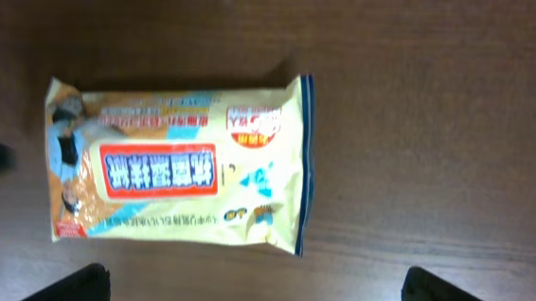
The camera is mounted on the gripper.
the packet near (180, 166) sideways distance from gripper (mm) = left 55
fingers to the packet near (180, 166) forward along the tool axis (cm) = 13.2
